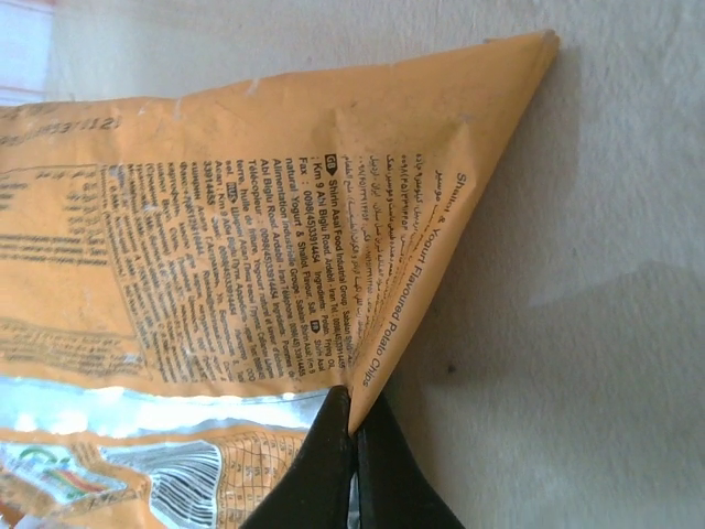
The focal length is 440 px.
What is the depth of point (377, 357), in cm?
7.7
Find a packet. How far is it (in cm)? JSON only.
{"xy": [246, 239], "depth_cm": 8.8}
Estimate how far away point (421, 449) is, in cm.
10.6
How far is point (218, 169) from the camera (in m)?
0.087
